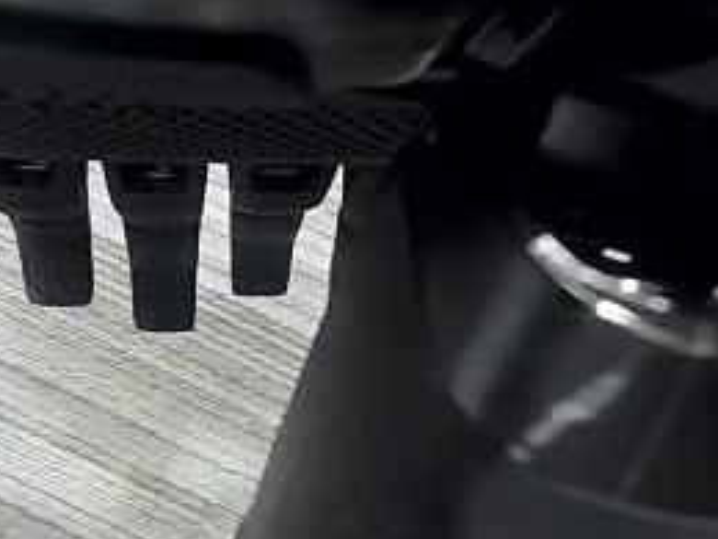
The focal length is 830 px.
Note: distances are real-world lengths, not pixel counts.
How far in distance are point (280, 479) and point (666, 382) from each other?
0.04m

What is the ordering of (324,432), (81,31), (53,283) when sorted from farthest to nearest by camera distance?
(53,283)
(324,432)
(81,31)

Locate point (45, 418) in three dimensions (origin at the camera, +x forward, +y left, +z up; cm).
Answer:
(49.9, 19.5, -9.3)

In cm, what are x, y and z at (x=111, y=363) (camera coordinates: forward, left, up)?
(52.2, 15.9, -6.0)

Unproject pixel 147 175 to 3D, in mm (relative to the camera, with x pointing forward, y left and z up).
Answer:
(135, 35, 15)

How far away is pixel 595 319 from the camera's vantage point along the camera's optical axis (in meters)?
0.07

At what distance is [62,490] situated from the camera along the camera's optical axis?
1.603 feet

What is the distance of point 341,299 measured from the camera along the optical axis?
89 mm

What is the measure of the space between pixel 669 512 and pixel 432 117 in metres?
0.04

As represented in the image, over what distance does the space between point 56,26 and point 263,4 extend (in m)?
0.01

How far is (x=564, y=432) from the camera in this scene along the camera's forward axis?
7.0cm

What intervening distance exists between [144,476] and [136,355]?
7.8cm

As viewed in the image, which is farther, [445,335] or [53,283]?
[53,283]

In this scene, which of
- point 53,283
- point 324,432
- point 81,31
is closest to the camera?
point 81,31

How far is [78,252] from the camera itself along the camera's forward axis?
163 mm

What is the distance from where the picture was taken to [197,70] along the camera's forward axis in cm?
6.7

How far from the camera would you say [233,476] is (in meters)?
0.52

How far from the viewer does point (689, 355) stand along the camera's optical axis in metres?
0.07

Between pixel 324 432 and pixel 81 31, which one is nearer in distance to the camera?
pixel 81 31

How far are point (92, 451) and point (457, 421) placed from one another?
0.47 m

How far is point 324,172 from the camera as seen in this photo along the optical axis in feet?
0.42

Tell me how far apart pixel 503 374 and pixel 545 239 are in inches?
0.45
